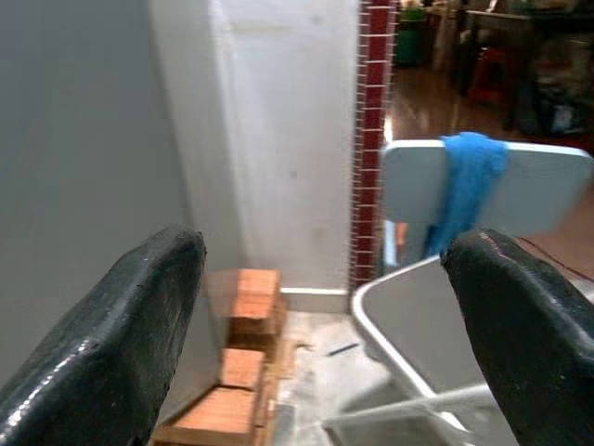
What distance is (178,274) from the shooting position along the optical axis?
0.270 ft

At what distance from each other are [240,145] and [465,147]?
0.541 metres

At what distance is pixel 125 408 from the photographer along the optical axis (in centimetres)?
6.2

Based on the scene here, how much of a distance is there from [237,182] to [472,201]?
0.591 m

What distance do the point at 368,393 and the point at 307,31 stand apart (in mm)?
896

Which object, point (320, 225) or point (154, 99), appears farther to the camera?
point (320, 225)

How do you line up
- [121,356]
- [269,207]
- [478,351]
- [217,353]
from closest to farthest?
[121,356] → [478,351] → [217,353] → [269,207]

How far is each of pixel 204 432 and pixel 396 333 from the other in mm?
434

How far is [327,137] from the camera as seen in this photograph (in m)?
0.941

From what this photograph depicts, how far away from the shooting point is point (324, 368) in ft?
3.402

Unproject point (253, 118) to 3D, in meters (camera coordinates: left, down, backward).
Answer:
(0.102, -0.254, -0.933)

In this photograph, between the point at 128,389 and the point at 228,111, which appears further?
the point at 228,111

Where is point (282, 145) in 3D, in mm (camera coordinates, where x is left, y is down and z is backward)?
(32, -192, -960)

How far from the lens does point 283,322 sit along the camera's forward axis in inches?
45.82

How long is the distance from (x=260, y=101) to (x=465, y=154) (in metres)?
0.491

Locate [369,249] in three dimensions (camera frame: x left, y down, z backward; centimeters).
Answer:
(-21.2, 8.3, -105.9)

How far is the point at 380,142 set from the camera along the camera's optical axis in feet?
2.989

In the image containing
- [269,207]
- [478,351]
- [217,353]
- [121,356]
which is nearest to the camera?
[121,356]

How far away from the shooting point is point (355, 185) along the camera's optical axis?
3.205 feet

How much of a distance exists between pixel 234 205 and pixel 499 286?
3.139 feet

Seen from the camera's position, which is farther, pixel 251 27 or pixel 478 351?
pixel 251 27

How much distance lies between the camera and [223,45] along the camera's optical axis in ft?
2.841

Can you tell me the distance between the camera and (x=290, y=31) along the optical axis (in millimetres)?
844
